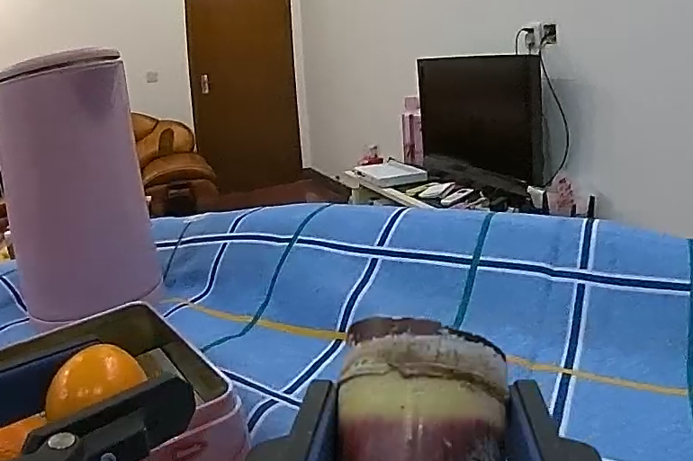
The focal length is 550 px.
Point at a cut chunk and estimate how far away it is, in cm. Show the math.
Position in the image: (424, 412)
Opposite edges: (338, 412), (506, 416)
Size in pixels = sqrt((506 - 338)^2 + (416 - 412)^2) = 168 px
Actual size: about 3.3 cm
Depth = focal length * actual size / size in pixels = 550 * 3.3 / 168 = 10.8 cm
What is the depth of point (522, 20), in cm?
187.1
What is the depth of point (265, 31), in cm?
413.2
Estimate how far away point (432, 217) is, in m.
0.437
